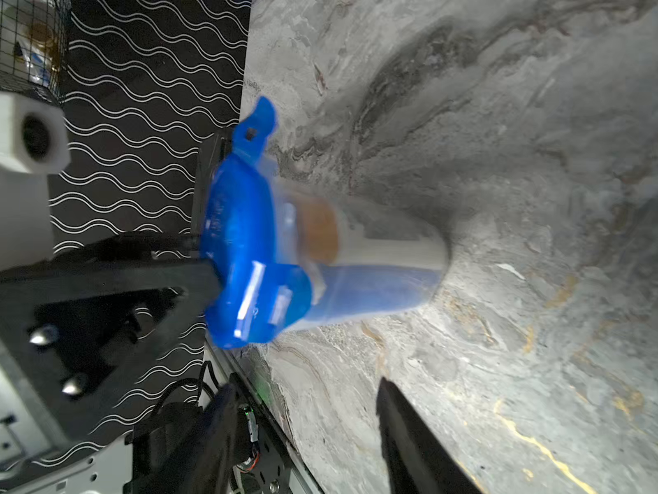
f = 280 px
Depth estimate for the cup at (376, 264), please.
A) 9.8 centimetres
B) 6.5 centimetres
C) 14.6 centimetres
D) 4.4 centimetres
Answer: C)
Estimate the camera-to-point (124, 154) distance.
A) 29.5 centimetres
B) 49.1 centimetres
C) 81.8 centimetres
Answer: B)
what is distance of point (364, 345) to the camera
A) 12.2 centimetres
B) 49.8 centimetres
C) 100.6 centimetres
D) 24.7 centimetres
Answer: D)
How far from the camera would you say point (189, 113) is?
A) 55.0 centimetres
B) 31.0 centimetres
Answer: A)
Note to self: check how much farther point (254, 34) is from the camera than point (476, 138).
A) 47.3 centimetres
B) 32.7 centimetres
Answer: B)
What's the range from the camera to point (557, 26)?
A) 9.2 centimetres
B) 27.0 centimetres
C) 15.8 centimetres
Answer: C)
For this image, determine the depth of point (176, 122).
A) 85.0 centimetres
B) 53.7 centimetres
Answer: B)
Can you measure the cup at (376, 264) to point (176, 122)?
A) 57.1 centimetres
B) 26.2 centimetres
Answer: A)
